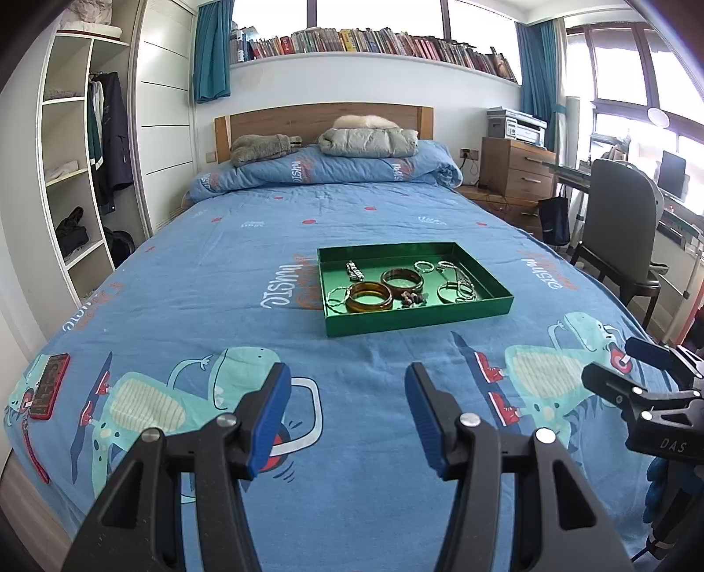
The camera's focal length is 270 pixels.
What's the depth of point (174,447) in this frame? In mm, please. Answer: 63 millimeters
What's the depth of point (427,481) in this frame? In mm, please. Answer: 198 millimeters
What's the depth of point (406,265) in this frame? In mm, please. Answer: 520 millimeters
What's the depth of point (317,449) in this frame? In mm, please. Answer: 233 millimeters
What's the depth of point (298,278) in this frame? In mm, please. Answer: 488 millimeters
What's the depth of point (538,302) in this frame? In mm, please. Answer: 412 millimeters
